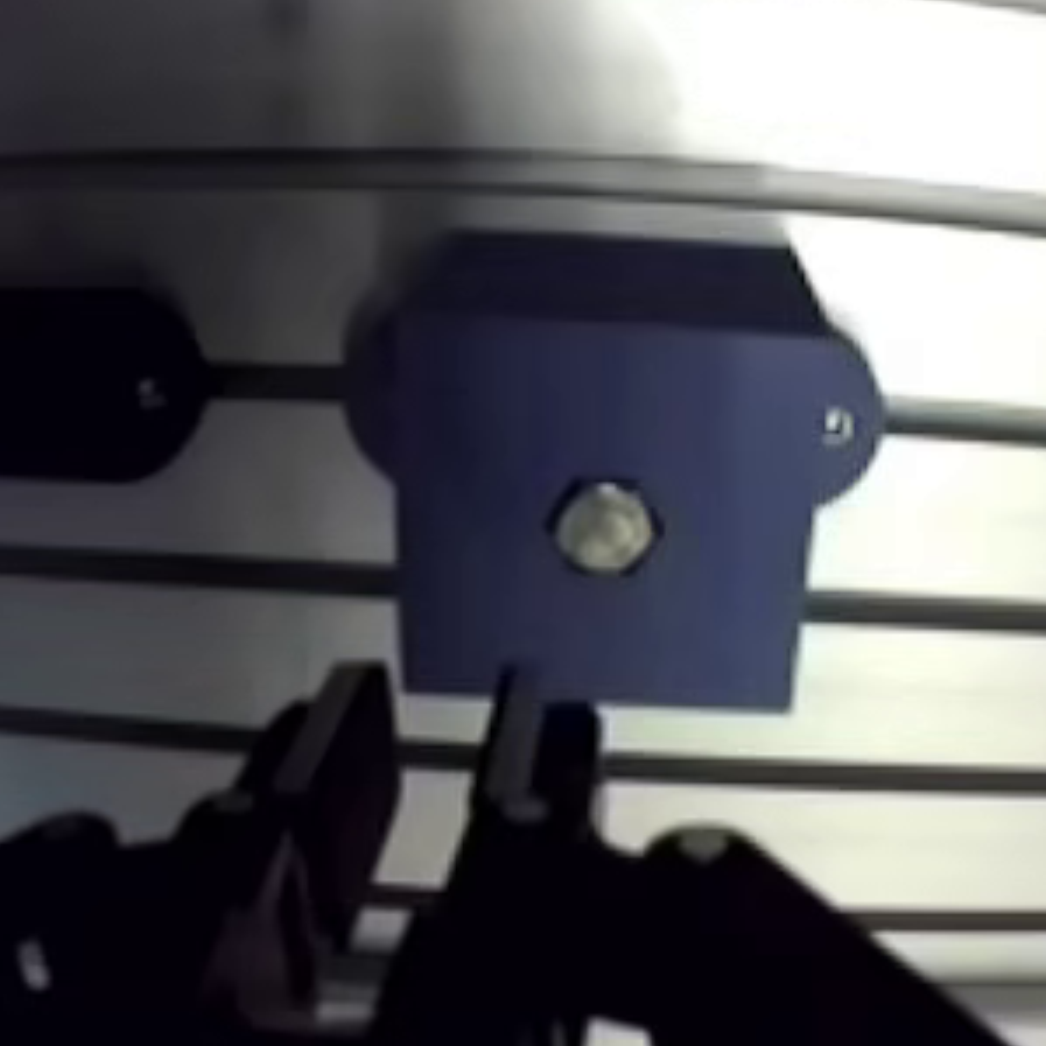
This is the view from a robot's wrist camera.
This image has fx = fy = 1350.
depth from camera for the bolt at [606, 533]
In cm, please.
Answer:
23.3 centimeters
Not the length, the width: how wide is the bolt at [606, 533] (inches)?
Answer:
0.7 inches
